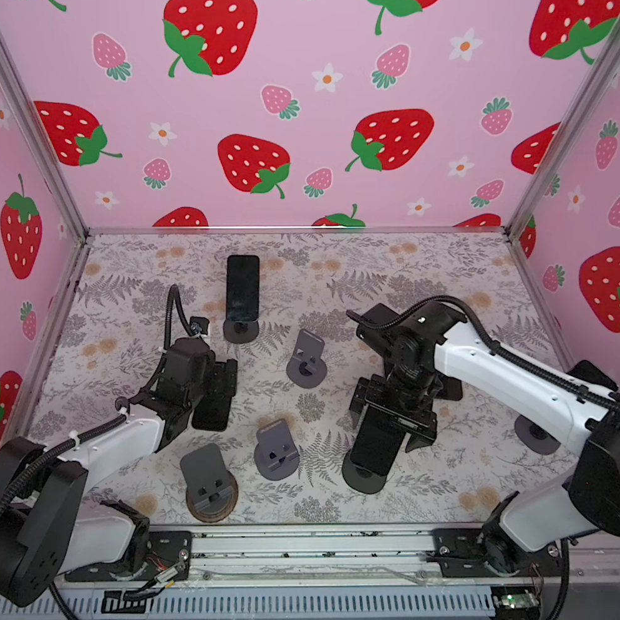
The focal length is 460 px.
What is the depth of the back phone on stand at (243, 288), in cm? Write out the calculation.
Real size ≈ 14.0 cm
Endpoints: (243, 255), (243, 320)
Size in the image = 320 - 255 = 65 px
Depth = focal length · real size / size in the image = 460 · 14.0 / 65 = 99.1 cm
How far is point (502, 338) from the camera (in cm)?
102.5
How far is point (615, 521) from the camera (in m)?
0.45
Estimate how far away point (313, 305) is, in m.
1.08
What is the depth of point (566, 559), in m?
0.69
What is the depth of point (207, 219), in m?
1.25
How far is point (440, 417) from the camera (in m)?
0.91
